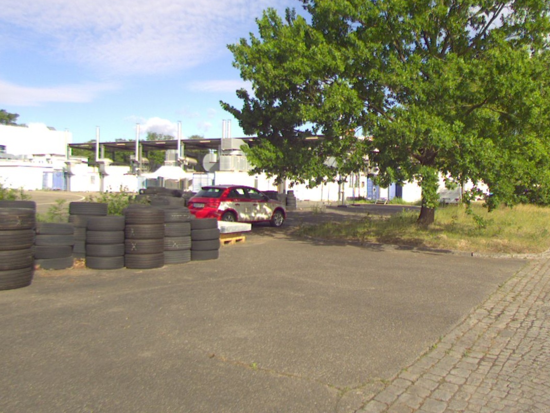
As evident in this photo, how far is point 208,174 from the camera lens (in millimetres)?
61243

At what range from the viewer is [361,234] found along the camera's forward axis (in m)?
14.1

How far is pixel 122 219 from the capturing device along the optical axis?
30.5 feet

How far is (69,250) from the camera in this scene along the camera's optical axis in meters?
9.13

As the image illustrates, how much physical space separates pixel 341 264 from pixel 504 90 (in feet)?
16.7

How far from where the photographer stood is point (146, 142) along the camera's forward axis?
7410 cm

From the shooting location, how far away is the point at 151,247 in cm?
928

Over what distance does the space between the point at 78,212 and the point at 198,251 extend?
2245 millimetres

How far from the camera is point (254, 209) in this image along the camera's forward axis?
57.6 ft

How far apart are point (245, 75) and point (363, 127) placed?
12.1 ft

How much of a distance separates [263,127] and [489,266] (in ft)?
24.5

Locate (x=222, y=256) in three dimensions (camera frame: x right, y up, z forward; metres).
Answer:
(-1.08, -0.99, 10.86)

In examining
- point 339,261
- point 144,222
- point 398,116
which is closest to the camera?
point 144,222

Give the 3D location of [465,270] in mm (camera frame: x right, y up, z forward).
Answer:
(3566, -1150, 9265)

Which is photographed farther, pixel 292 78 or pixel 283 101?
pixel 283 101

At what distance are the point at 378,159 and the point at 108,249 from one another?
638 cm

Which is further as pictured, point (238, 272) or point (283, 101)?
point (283, 101)

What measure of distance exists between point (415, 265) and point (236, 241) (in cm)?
550

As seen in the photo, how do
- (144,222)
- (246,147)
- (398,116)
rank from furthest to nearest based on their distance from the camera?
(246,147) > (398,116) > (144,222)

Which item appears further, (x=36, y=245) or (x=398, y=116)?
(x=398, y=116)

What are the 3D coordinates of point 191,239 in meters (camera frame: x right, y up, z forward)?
(-1.61, -0.62, 10.31)

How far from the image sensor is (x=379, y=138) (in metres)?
10.8

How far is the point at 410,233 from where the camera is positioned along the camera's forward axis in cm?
1395
